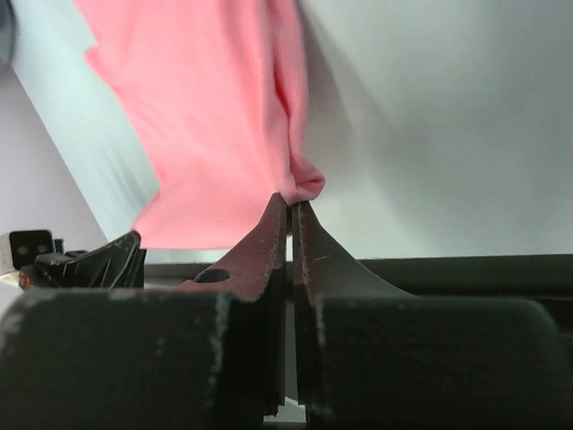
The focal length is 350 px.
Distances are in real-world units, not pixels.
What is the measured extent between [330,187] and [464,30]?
0.100m

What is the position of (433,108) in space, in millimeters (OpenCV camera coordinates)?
(63, -46, 151)

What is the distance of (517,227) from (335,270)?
0.106 meters

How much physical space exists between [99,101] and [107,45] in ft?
0.352

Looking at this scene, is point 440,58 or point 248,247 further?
point 440,58

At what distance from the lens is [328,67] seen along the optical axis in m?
0.180

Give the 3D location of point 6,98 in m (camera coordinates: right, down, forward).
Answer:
(-0.558, -0.225, 0.671)

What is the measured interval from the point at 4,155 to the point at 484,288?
889 mm

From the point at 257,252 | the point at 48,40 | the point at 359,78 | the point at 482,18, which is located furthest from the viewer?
the point at 48,40

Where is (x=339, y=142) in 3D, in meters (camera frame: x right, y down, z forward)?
(0.027, -0.039, 0.190)

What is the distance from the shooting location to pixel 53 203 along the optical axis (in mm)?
737

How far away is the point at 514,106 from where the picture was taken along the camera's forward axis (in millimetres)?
131

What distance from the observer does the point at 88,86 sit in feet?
1.361

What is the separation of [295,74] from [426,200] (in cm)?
9.0

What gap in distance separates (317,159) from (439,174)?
71 mm

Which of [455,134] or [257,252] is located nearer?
[257,252]

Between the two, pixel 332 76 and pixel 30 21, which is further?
pixel 30 21

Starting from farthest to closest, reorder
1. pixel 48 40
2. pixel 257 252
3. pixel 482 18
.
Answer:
pixel 48 40, pixel 482 18, pixel 257 252

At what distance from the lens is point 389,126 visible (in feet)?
0.551

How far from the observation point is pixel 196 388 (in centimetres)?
3.5

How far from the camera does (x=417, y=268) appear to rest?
0.183 metres

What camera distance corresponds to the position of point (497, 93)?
0.438 ft

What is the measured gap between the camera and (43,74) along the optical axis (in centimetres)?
51.6
